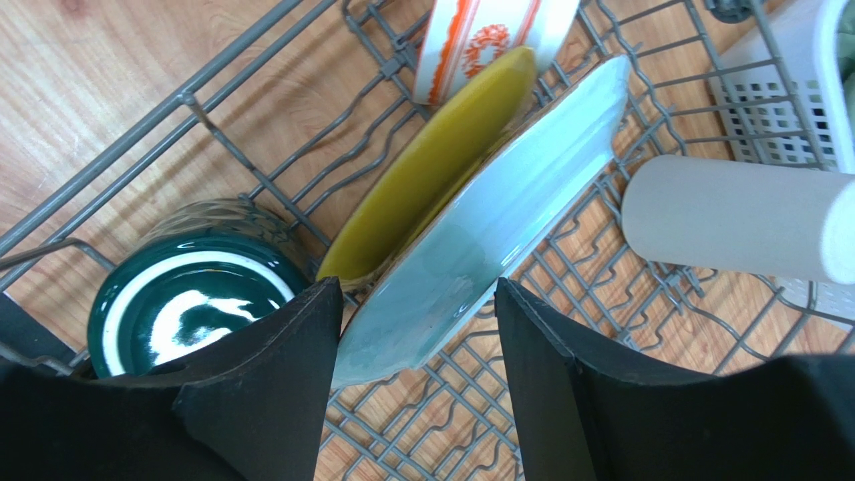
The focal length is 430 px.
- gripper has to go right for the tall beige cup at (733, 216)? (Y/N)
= Y.
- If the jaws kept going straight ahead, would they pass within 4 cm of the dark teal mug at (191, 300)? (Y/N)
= N.
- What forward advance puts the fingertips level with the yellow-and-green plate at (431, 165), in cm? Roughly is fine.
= 3
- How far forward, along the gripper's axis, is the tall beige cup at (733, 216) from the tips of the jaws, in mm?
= 97
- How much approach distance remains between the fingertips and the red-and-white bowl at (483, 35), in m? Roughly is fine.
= 0.10
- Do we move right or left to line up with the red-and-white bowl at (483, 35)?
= right
